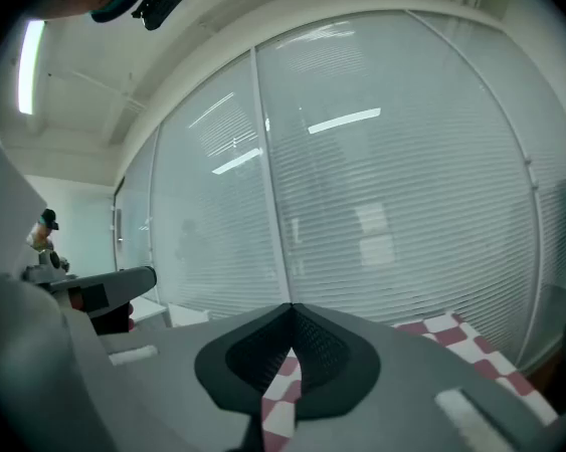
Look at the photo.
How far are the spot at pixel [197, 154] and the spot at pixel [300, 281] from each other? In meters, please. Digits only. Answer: 0.841
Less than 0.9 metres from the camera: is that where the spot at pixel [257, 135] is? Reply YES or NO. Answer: YES
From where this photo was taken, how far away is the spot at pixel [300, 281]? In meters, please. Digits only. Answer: 0.497
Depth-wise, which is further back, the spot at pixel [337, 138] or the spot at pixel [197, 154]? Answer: spot at pixel [197, 154]
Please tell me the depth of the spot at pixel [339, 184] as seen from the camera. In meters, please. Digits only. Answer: 0.455
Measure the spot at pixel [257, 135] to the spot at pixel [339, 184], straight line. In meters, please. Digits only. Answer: 0.402
